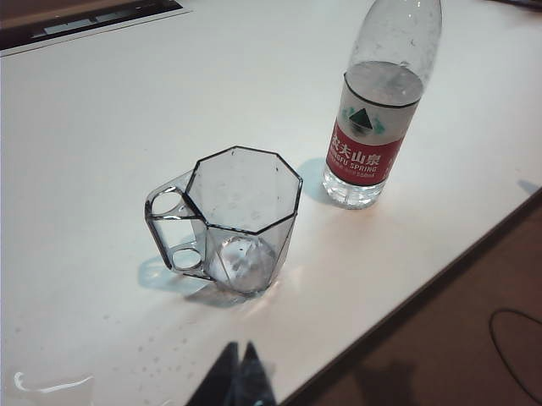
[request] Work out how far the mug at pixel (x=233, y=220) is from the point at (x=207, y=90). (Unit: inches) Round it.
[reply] About 10 inches.
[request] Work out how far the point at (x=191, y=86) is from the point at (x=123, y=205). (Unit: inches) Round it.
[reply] About 8 inches.
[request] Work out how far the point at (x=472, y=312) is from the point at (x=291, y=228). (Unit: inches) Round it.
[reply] About 41 inches.
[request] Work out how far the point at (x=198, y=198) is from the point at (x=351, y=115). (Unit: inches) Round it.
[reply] About 6 inches.
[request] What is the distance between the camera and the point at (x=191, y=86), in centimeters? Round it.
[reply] About 50 centimeters.
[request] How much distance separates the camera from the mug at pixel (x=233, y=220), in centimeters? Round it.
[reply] About 32 centimeters.
